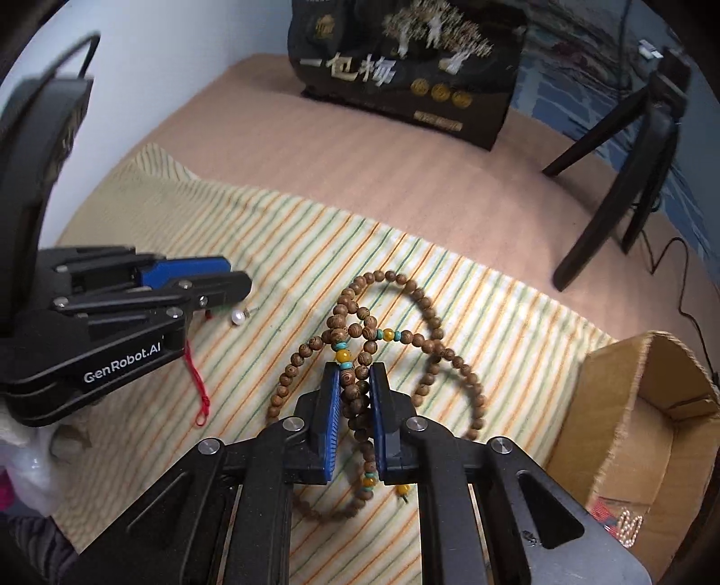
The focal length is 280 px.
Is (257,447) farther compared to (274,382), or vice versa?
(274,382)

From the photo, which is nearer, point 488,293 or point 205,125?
point 488,293

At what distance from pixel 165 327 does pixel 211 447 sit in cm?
4.6

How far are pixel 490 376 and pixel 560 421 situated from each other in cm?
5.5

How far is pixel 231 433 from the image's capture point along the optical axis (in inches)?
4.72

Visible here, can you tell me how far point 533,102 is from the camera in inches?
10.79

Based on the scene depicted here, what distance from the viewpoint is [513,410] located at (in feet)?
0.385

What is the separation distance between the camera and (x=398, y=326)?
0.138 metres

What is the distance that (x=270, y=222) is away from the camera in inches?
6.59

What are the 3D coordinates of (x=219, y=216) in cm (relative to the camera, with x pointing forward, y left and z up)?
(17.2, 9.5, 5.8)

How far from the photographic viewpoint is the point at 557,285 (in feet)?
0.493

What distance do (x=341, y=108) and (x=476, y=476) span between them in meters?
0.295

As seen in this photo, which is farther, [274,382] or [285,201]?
[285,201]

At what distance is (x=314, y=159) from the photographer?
0.194 metres

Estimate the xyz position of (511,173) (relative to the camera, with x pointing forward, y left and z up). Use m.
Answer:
(0.188, -0.132, 0.106)

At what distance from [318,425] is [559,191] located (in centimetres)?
25.6

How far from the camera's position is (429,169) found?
0.613 ft

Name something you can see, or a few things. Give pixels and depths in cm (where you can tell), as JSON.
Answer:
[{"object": "brown wooden bead necklace", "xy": [360, 333]}, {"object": "open cardboard box", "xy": [644, 405]}, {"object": "small pearl", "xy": [237, 317], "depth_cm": 14.4}]
